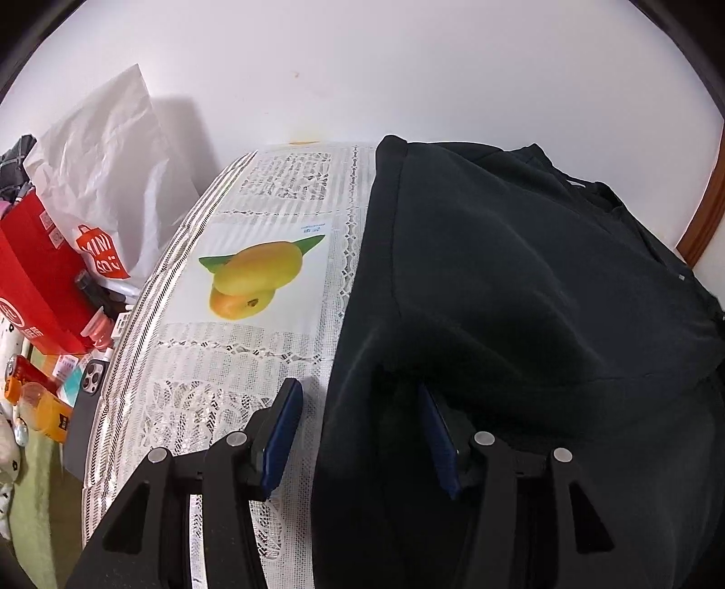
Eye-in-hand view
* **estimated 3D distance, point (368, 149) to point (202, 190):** 23.2 centimeters
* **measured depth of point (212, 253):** 16.5 centimeters
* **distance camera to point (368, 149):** 26.2 centimeters
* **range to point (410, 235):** 15.2 centimeters
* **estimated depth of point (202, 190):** 31.5 centimeters
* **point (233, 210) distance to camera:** 19.3 centimeters
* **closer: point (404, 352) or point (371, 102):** point (404, 352)
